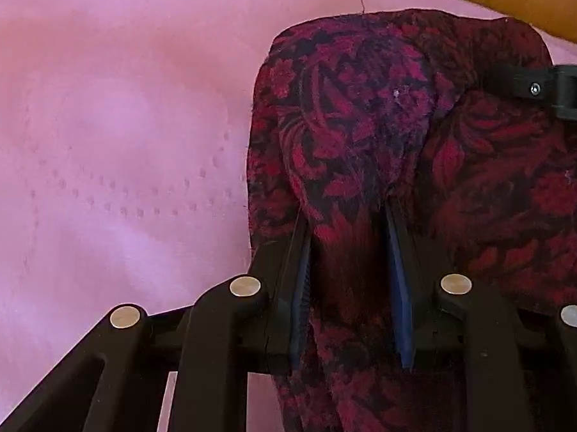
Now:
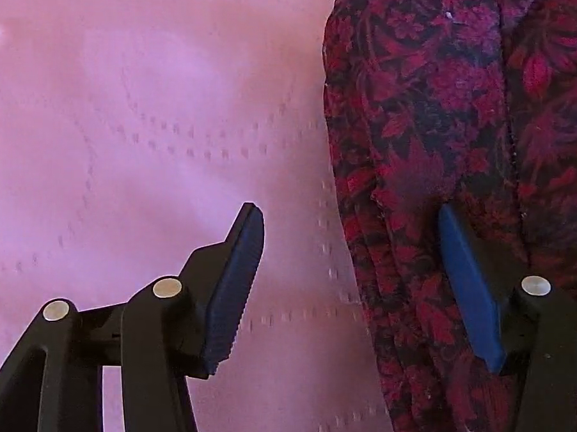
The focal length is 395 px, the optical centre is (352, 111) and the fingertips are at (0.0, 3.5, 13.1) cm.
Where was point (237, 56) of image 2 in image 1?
[177, 103]
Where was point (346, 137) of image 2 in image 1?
[261, 207]
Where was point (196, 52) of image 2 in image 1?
[139, 98]
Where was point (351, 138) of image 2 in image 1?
[265, 209]
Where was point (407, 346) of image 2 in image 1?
[313, 427]
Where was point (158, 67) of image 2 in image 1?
[102, 114]
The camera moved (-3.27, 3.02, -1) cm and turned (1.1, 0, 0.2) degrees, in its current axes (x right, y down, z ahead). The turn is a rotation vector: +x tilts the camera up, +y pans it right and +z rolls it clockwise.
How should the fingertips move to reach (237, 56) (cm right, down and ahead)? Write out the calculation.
In image 1: (177, 103)
Lens distortion: too large to triangulate
Depth ≈ 21.9 cm
Right of the camera ≈ -6.7 cm
Down from the camera ≈ -3.2 cm
Offset = (right, down, depth) − fingertips = (-6.7, -3.2, 21.9) − (0.0, 3.5, 13.1) = (-6.7, -6.7, 8.8) cm
If I closed now, would that point be between the fingertips? no
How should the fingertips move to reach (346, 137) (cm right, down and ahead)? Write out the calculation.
In image 1: (261, 207)
Lens distortion: small
Without the rotation = (261, 207) rotated by (-1.1, 0, -0.2) degrees = (261, 215)
Parallax in x = 261 − 346 = -85 px
Pixels from centre = 261 − 352 = -91 px
Depth = (focal length × move right − pixels from centre × move ahead) ÷ parallax = (395 × (-3.27) − (-91) × (-1)) ÷ (-85) = (-1291.65 − 91) ÷ (-85) = -1382.65 ÷ (-85) = 16.3 cm
Right of the camera = (x − centre x) × depth ÷ focal length = (346 − 352) × 16.3 ÷ 395 = -0.2 cm
Down from the camera = (y − centre y) × depth ÷ focal length = (137 − 111) × 16.3 ÷ 395 = 1.1 cm
Offset = (right, down, depth) − fingertips = (-0.2, 1.1, 16.3) − (0.0, 3.5, 13.1) = (-0.2, -2.4, 3.2) cm
If I closed now, would that point be between the fingertips? no
